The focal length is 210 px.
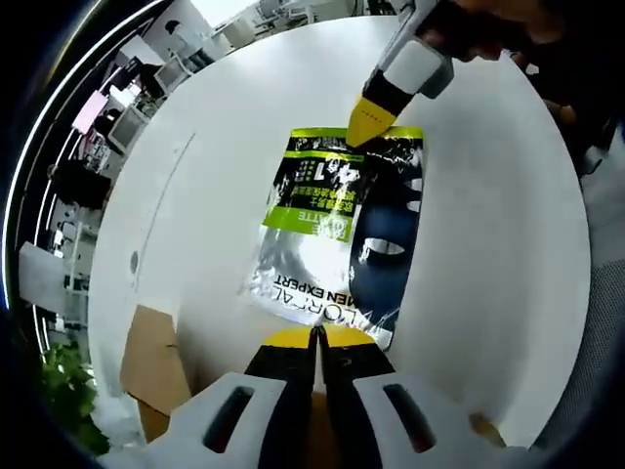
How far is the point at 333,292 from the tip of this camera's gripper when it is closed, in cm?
2.1

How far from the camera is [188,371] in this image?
0.153 meters

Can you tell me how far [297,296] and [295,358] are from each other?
0.241 ft

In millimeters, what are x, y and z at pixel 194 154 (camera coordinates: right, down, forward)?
(-191, -121, 260)

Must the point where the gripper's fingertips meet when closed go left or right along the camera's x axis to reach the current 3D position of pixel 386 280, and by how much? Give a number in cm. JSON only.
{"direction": "right", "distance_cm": 4.7}

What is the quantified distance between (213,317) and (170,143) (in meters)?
0.387

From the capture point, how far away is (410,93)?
0.272 ft

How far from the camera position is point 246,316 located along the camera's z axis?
153 millimetres

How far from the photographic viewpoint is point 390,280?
12.9cm

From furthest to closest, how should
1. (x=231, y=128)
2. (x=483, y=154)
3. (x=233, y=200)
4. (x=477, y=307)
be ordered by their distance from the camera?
(x=231, y=128) > (x=233, y=200) > (x=483, y=154) > (x=477, y=307)

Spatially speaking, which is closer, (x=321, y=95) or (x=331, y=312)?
(x=331, y=312)

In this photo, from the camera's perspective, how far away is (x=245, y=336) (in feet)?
0.485

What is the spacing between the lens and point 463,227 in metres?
0.122

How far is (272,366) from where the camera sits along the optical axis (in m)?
0.064

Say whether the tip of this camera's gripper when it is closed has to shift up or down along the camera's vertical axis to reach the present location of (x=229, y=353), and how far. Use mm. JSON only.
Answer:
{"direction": "down", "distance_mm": 55}

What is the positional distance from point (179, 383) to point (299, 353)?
0.140m

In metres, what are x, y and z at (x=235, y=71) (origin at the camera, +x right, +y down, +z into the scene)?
(-0.195, -0.378, 0.344)

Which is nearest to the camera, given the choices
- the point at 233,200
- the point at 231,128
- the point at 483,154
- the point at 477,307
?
the point at 477,307

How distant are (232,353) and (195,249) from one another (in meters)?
0.115

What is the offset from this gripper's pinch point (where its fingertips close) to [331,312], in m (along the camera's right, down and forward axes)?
(0.011, 0.004, 0.010)

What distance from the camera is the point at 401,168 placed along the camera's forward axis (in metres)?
0.147

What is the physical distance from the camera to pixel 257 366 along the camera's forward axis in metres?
0.063

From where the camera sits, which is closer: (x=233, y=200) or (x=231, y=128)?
(x=233, y=200)

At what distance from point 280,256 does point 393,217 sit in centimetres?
9.0

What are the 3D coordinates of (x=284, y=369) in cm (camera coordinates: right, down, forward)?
(-1.3, 5.0, 6.3)

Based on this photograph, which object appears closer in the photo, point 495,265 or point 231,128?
point 495,265

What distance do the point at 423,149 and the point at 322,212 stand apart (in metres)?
0.100
